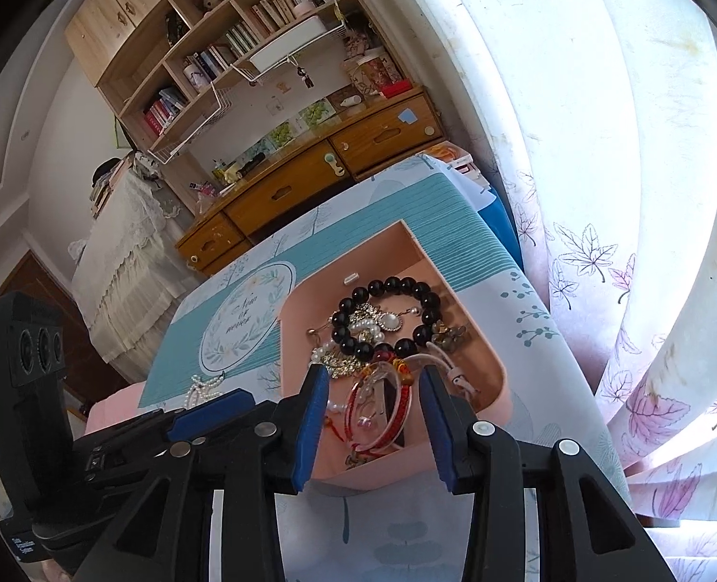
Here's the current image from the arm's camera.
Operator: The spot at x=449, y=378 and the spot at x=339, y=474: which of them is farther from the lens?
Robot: spot at x=449, y=378
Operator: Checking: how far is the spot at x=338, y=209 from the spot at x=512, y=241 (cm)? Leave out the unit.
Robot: 44.2
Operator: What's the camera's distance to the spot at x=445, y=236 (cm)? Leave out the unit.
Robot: 28.2
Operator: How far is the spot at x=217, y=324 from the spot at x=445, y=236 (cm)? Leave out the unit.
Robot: 37.1
